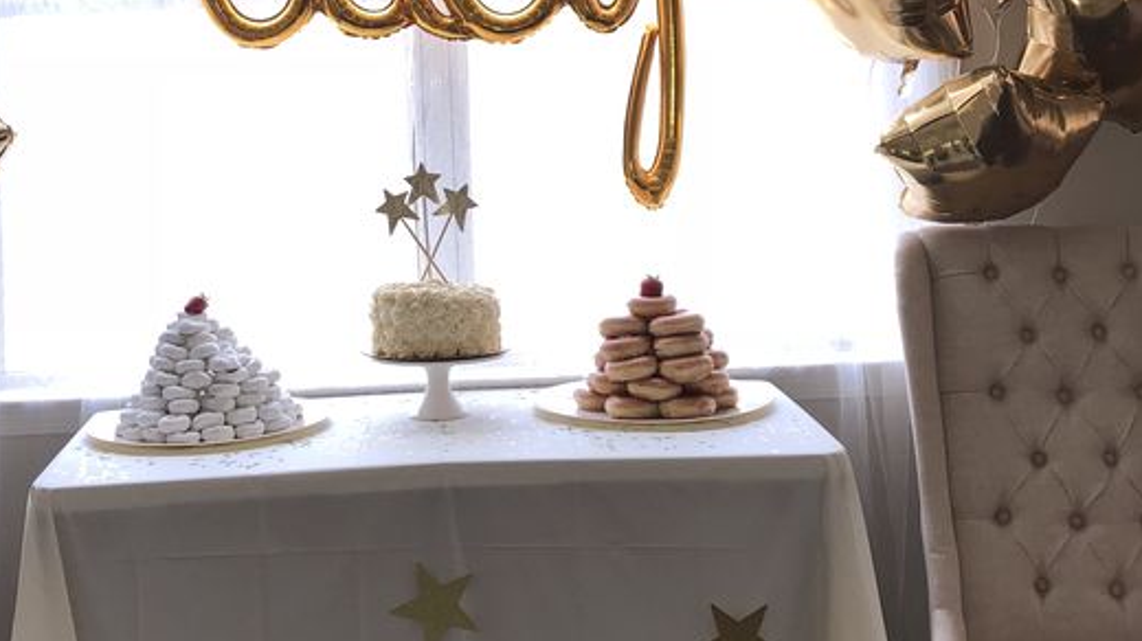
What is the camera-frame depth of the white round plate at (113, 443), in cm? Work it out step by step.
Edges: (84, 436), (326, 428)
Physical size across the line of sight ≈ 34.7 cm
Apparent size = sqrt((326 - 84)^2 + (436 - 428)^2) = 242 px
Focal length ≈ 1940 px
Distance = focal length * physical size / apparent size = 1940 * 34.7 / 242 = 278.2 cm
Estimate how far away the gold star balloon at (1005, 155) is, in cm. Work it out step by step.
Edges: (878, 144), (1090, 144)
Physical size across the line of sight ≈ 31.3 cm
Apparent size = 1090 - 878 = 212 px
Distance = focal length * physical size / apparent size = 1940 * 31.3 / 212 = 286.4 cm
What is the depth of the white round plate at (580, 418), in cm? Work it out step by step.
Edges: (534, 412), (774, 406)
Physical size across the line of sight ≈ 34.7 cm
Apparent size = sqrt((774 - 534)^2 + (412 - 406)^2) = 240 px
Distance = focal length * physical size / apparent size = 1940 * 34.7 / 240 = 280.5 cm
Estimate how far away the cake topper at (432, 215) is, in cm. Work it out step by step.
Edges: (464, 183), (424, 279)
Physical size across the line of sight ≈ 16.0 cm
Apparent size = sqrt((464 - 424)^2 + (279 - 183)^2) = 104 px
Distance = focal length * physical size / apparent size = 1940 * 16.0 / 104 = 298.5 cm
